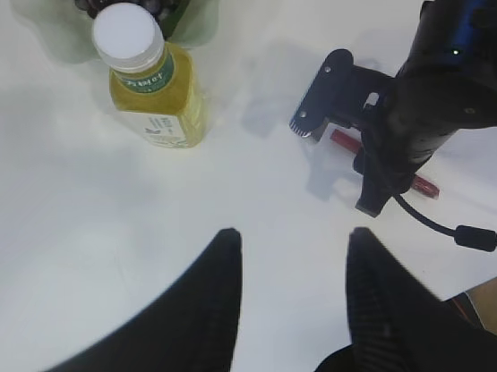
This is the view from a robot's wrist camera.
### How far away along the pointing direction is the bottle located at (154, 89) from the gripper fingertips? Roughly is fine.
0.21 m

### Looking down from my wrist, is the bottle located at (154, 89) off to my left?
yes

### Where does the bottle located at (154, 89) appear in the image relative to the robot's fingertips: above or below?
above

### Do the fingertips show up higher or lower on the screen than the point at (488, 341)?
higher

